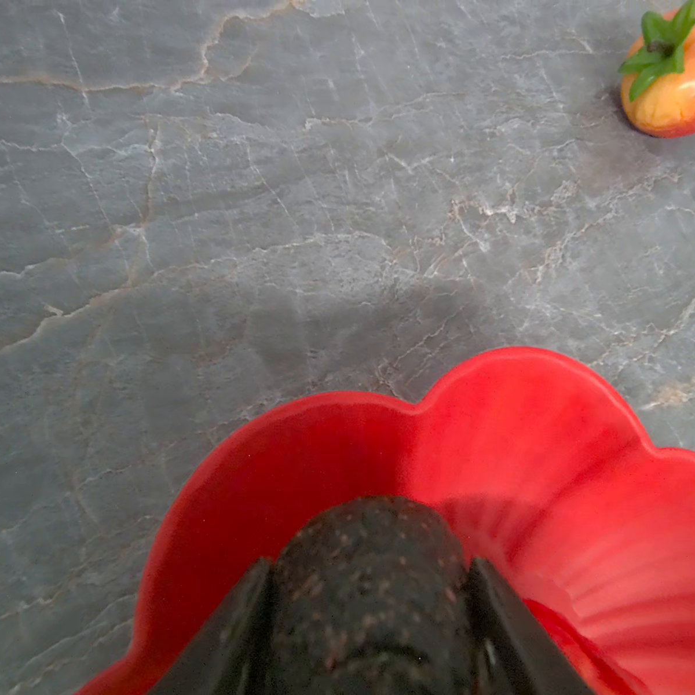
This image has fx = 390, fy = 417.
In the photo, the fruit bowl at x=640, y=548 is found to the right of the gripper.
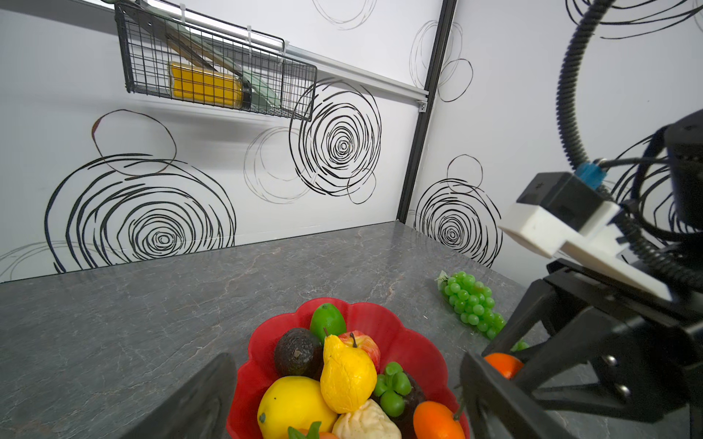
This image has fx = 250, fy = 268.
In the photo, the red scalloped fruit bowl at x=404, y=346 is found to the right of the gripper.
